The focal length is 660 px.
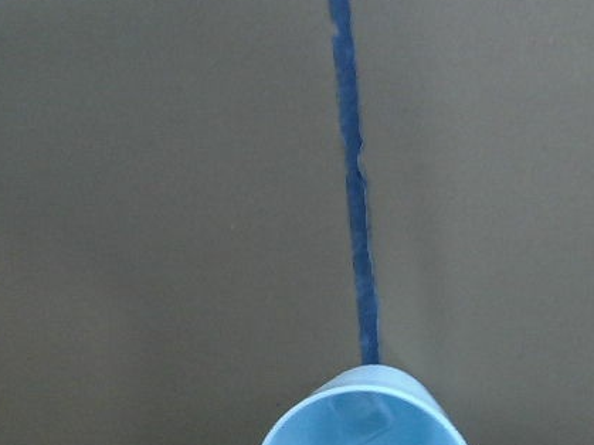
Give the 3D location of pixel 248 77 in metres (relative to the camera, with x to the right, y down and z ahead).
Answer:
(-0.022, -0.067, 0.303)

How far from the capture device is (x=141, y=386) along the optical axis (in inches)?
12.27

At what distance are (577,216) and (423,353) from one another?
0.090 m

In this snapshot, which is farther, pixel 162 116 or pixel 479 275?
pixel 162 116

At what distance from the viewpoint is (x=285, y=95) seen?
11.83 inches

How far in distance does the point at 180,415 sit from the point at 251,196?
0.356 ft

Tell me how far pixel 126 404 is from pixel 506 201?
19.9cm

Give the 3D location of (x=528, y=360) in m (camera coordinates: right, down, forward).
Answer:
(0.102, 0.061, 0.283)

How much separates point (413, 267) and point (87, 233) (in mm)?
154

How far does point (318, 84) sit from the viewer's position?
0.978 feet

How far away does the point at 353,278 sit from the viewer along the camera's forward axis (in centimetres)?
29.6

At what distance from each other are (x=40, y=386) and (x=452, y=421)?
0.196m

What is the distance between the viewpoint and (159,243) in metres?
0.310

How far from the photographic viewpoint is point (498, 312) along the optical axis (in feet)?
0.936

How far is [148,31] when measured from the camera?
0.311m

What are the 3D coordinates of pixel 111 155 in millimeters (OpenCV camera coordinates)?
(-87, -32, 314)

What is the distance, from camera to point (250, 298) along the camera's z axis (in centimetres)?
30.3

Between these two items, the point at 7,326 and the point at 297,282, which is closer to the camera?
the point at 297,282

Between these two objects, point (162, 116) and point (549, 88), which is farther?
point (162, 116)

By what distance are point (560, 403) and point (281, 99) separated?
0.183 meters

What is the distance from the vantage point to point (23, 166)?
0.321m
